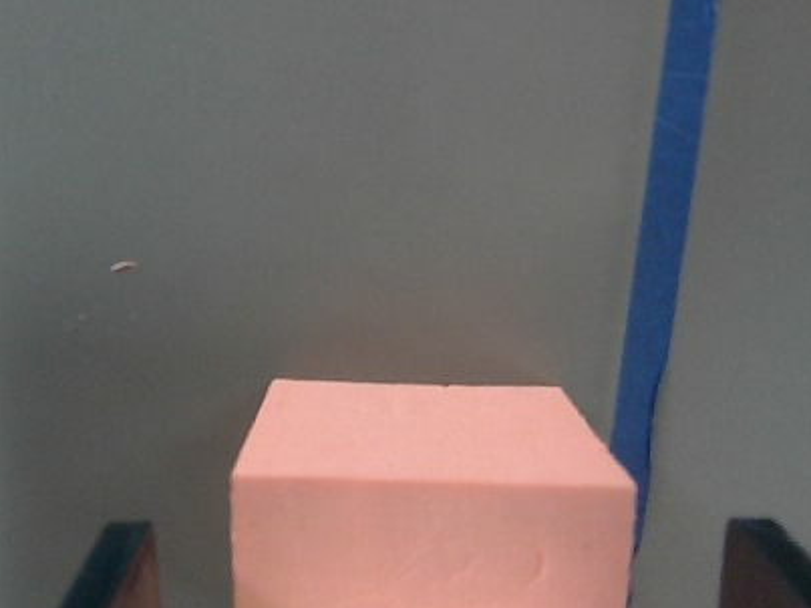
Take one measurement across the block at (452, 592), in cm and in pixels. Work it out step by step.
True size ≈ 6.1 cm
Opposite edges: (236, 592), (626, 592)
Size in pixels = 626 − 236 = 390 px
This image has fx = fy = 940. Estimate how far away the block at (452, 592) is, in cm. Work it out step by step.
Distance = focal length × true size ÷ size in pixels = 940 × 6.1 ÷ 390 = 14.7 cm
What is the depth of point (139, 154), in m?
0.19
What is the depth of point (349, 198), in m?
0.20
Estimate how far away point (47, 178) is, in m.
0.19
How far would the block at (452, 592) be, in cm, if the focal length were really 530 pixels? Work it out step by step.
Distance = focal length × true size ÷ size in pixels = 530 × 6.1 ÷ 390 = 8.3 cm
